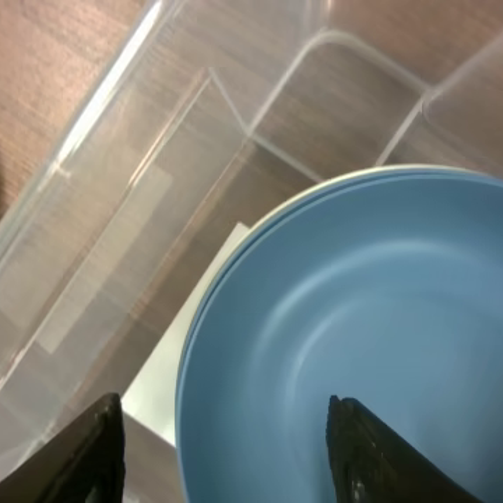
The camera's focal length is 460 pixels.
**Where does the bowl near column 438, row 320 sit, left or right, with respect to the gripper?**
right

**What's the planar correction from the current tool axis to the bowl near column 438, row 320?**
right: 97mm and down: 51mm

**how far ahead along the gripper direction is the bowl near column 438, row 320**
115mm

